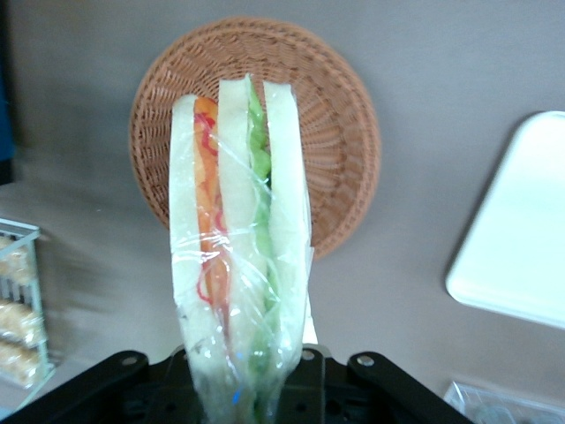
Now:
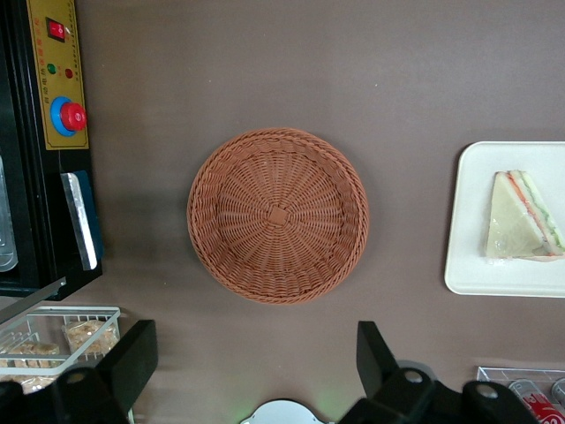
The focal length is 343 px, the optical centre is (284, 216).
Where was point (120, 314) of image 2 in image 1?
[39, 235]
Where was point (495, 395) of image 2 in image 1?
on the gripper
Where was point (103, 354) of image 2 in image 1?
[11, 280]
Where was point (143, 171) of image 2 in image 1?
[81, 51]
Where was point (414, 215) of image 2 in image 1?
[434, 193]
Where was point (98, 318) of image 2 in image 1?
[8, 235]
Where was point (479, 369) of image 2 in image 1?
[453, 385]
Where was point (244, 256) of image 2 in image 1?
hidden
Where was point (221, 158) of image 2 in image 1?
[188, 52]
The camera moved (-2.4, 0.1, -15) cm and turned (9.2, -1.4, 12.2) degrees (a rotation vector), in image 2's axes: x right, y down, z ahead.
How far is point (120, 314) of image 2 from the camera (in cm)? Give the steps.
In image 1: (39, 235)
Lens distortion: small
Corrected for the turn = (39, 235) rotated by (-9.2, 1.4, -12.2) degrees = (59, 342)
Parallax in x = 59 - 120 = -61 px
Pixels from centre = 59 - 284 = -225 px
Depth = (focal length * move right - pixels from centre * move ahead) / parallax = (343 * (-2.4) - (-225) * (-15)) / (-61) = (-823.2 - 3375) / (-61) = -4198.2 / (-61) = 68.8 cm
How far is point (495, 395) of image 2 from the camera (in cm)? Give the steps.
In image 1: it moves with the camera, so can't triangulate
Depth ~ 9.3 cm
